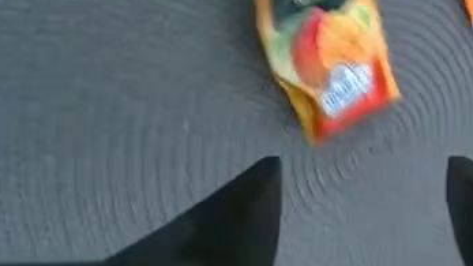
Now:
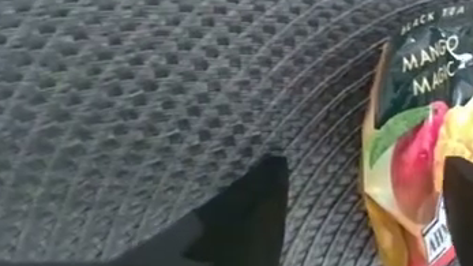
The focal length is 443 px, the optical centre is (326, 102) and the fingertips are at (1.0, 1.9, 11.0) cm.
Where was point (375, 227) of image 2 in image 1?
[291, 99]
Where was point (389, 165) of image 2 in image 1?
[289, 55]
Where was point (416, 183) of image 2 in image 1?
[313, 66]
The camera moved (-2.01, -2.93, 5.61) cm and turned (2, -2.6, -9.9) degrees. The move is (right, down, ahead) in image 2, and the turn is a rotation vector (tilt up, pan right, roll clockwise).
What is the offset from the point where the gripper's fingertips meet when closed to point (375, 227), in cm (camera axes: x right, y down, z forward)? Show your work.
In image 1: (291, 99)
Lens distortion: small
Corrected for the turn = (291, 99) rotated by (-2, 2.6, 9.9) degrees = (311, 110)
Shift in y = 110 − 227 = -117 px
Pixels from centre = 110 − 102 = 8 px
Depth = (focal length × move down − pixels from centre × move ahead) / shift = (443 × (-2.93) − 8 × 5.61) / (-117) = (-1297.99 − 44.88) / (-117) = -1342.87 / (-117) = 11.5 cm
Right of the camera = (x − centre x) × depth / focal length = (375 − 326) × 11.5 / 443 = 1.3 cm
Down from the camera = (y − centre y) × depth / focal length = (227 − 102) × 11.5 / 443 = 3.2 cm
From the fingertips = (right, down, depth) − fingertips = (1.3, 3.2, 11.5) − (1.0, 1.9, 11.0) = (0.3, 1.3, 0.5) cm
Would the fingertips close on that exact spot? maybe
